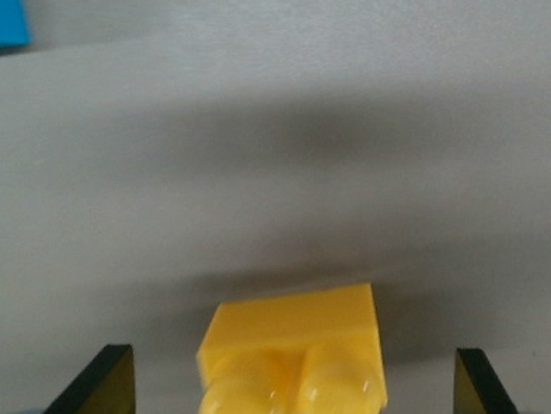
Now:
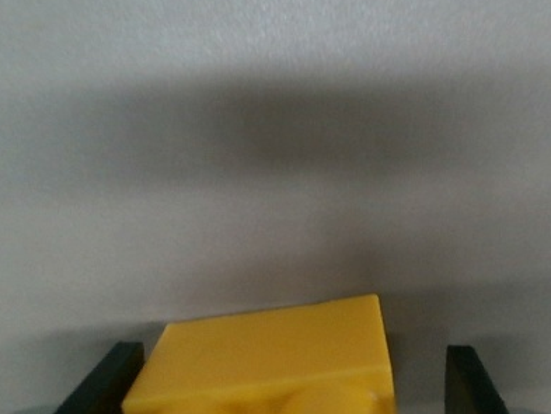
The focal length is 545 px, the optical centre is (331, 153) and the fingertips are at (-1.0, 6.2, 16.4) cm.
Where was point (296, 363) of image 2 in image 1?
[313, 326]
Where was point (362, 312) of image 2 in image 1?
[359, 294]
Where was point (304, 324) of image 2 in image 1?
[318, 303]
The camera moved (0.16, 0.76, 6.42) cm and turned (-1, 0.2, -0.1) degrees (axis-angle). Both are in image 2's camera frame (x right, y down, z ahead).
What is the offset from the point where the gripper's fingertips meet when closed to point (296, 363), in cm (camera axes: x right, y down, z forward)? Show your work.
Same point in image 1: (313, 326)
Lens distortion: small
With the camera's turn undone = (313, 326) rotated by (1, -0.2, 0.1) degrees = (311, 316)
Parallax in y = 316 - 363 = -47 px
Pixels from centre = 316 - 153 = 163 px
Depth = (focal length * move down - pixels from centre * move ahead) / parallax = (545 * 0.76 - 163 * 6.42) / (-47) = (414.2 - 1046.46) / (-47) = -632.26 / (-47) = 13.5 cm
Right of the camera = (x - centre x) * depth / focal length = (296 - 331) * 13.5 / 545 = -0.9 cm
Down from the camera = (y - centre y) * depth / focal length = (363 - 153) * 13.5 / 545 = 5.2 cm
From the fingertips = (right, down, depth) - fingertips = (-0.9, 5.2, 13.5) - (-1.0, 6.2, 16.4) = (0.1, -1.0, -2.9) cm
If I closed now, would that point be between the fingertips? maybe
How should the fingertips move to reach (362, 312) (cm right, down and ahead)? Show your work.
Same point in image 1: (359, 294)
Lens distortion: small
With the camera's turn undone = (359, 294) rotated by (1, -0.2, 0.1) degrees = (357, 284)
Parallax in y = 284 - 312 = -28 px
Pixels from centre = 284 - 153 = 131 px
Depth = (focal length * move down - pixels from centre * move ahead) / parallax = (545 * 0.76 - 131 * 6.42) / (-28) = (414.2 - 841.02) / (-28) = -426.82 / (-28) = 15.2 cm
Right of the camera = (x - centre x) * depth / focal length = (362 - 331) * 15.2 / 545 = 0.9 cm
Down from the camera = (y - centre y) * depth / focal length = (312 - 153) * 15.2 / 545 = 4.4 cm
From the fingertips = (right, down, depth) - fingertips = (0.9, 4.4, 15.2) - (-1.0, 6.2, 16.4) = (1.9, -1.8, -1.2) cm
If I closed now, would that point be between the fingertips? no
